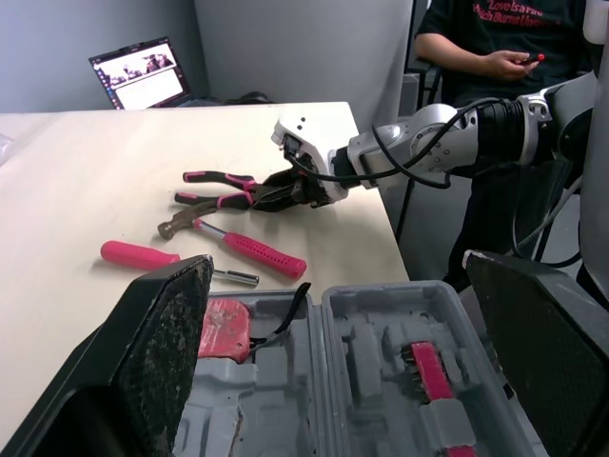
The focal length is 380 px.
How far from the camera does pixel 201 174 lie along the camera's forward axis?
1.587 feet

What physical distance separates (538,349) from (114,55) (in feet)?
3.648

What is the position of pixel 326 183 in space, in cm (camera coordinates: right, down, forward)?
(2.1, -5.0, 40.2)

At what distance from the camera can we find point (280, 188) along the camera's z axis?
438 mm

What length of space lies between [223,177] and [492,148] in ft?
1.009

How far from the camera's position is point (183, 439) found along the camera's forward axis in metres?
0.241

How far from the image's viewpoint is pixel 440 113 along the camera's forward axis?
35.0 centimetres

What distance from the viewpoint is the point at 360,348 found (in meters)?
0.291

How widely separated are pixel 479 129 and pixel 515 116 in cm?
3.2

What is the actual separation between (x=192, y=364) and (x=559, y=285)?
78 mm

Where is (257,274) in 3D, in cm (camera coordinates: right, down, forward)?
(-5.0, 4.5, 37.6)

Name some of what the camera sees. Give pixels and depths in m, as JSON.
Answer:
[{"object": "person", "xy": [495, 48], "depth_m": 1.000}, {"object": "laptop", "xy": [143, 70], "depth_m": 0.988}]

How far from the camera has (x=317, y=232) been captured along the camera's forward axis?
425 millimetres

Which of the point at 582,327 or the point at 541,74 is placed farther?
the point at 541,74

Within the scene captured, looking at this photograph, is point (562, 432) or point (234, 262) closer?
point (562, 432)

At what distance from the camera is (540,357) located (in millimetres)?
73

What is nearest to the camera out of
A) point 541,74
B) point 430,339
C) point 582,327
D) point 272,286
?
point 582,327

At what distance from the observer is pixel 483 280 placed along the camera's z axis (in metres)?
0.098
